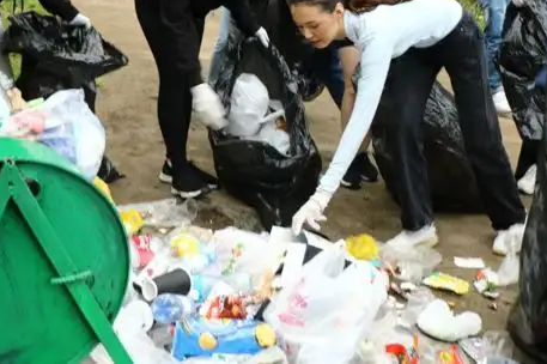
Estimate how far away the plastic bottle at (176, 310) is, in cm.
249.0
